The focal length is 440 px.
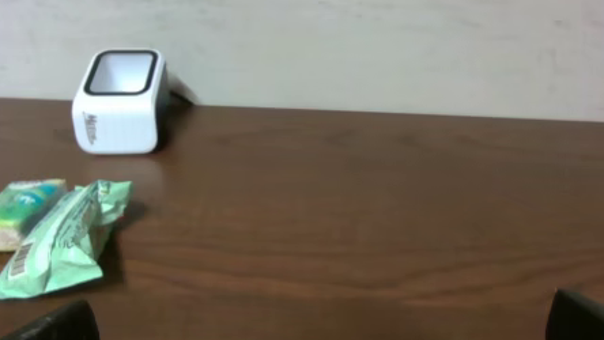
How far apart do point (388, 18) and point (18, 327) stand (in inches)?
18.61

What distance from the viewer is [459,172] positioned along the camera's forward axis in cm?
46.3

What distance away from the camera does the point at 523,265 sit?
1.122 ft

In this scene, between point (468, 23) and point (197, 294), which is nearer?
point (197, 294)

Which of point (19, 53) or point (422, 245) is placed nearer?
point (422, 245)

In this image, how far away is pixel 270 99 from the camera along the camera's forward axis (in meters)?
0.60

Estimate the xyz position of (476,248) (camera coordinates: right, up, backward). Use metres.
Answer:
(0.145, -0.065, -0.360)

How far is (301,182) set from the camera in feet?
1.46

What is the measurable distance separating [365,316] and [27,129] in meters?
0.47

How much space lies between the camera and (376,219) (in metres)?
0.39

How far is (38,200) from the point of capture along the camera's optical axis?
35.8 cm

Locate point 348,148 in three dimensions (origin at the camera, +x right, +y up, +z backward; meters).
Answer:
(0.055, 0.024, -0.507)

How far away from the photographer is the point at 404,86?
22.49 inches

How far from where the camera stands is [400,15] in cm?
52.7

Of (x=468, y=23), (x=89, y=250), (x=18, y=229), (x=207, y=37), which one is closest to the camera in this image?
(x=89, y=250)

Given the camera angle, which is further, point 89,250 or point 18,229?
point 18,229

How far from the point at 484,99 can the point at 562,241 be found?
0.26 m

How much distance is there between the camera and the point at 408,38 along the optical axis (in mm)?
540

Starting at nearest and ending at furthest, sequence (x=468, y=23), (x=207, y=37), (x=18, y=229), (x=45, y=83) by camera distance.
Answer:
(x=18, y=229) < (x=468, y=23) < (x=207, y=37) < (x=45, y=83)

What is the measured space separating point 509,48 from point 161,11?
43.2cm

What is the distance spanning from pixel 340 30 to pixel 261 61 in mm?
108

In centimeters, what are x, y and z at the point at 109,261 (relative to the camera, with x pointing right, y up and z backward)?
(-15.0, -7.2, -34.6)

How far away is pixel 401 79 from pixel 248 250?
1.073ft
